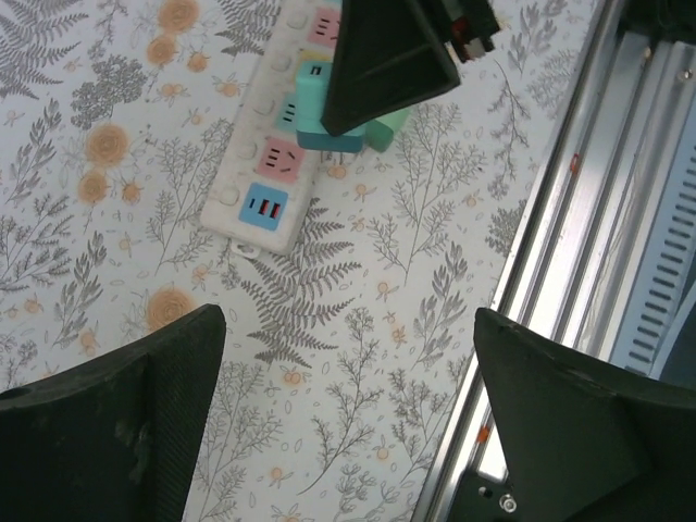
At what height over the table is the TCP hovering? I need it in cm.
The tips are 21.7cm up.
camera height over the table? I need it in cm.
The camera is at 36.8cm.
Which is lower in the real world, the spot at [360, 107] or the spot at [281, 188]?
It's the spot at [281, 188].
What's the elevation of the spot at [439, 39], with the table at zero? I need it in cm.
Its height is 19.0cm.
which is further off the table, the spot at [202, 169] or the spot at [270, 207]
It's the spot at [270, 207].
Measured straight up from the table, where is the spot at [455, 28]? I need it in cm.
Its height is 19.1cm.
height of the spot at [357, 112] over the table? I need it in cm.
Its height is 14.8cm.
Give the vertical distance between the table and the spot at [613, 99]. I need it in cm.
It's 0.0cm up.
